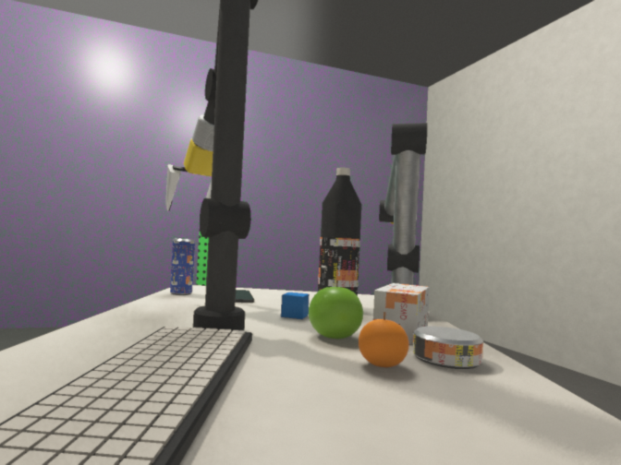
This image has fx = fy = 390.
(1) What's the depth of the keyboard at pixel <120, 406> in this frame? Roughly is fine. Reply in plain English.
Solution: From the lens, the keyboard at pixel <120, 406> is about 29 centimetres away.
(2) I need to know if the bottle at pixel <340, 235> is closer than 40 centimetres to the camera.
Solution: no
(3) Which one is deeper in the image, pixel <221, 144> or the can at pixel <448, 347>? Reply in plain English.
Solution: In this photo, of the can at pixel <448, 347> and pixel <221, 144>, the more distant one is pixel <221, 144>.
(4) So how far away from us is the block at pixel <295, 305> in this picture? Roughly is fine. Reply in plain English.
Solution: In this image, the depth of the block at pixel <295, 305> is roughly 73 centimetres.
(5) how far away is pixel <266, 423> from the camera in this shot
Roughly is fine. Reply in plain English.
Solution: Relative to the camera, pixel <266, 423> sits at a depth of 31 centimetres.
